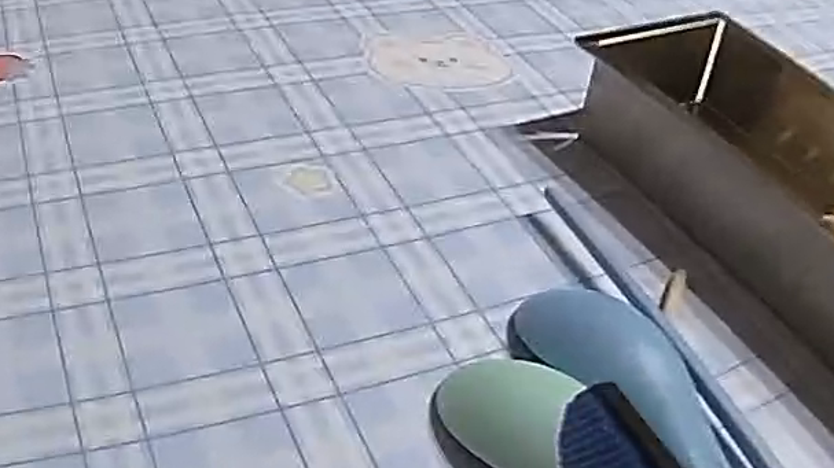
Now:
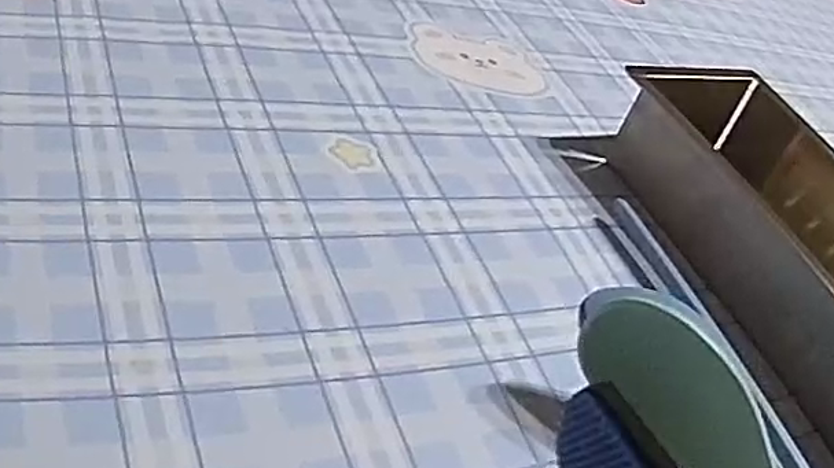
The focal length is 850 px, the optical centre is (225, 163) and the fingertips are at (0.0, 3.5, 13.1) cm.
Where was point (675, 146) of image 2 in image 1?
[639, 109]
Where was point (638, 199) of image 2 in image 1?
[615, 168]
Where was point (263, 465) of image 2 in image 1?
out of view
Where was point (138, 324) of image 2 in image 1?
[102, 381]
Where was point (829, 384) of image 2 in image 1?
[831, 320]
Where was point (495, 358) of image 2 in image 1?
[463, 358]
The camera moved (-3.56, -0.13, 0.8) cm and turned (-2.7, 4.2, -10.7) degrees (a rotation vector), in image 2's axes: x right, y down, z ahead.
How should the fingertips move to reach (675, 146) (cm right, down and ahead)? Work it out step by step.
In image 1: (639, 109)
Lens distortion: too large to triangulate
Depth ≈ 27.7 cm
Right of the camera ≈ 16.3 cm
Down from the camera ≈ -0.6 cm
From the fingertips = (right, down, depth) − fingertips = (16.3, -0.6, 27.7) − (0.0, 3.5, 13.1) = (16.3, -4.1, 14.6) cm
Would closing now pinch that exact spot? no
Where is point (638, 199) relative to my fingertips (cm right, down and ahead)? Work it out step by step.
In image 1: (615, 168)
Lens distortion: too large to triangulate
Depth ≈ 30.0 cm
Right of the camera ≈ 15.9 cm
Down from the camera ≈ 1.4 cm
From the fingertips = (right, down, depth) − fingertips = (15.9, 1.4, 30.0) − (0.0, 3.5, 13.1) = (15.9, -2.1, 16.9) cm
Would closing now pinch that exact spot? no
